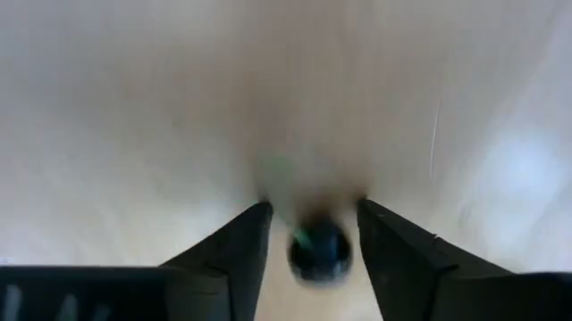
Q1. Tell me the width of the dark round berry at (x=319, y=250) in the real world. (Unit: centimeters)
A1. around 2.7 cm

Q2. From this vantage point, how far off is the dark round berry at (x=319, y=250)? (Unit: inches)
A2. around 4.7 in

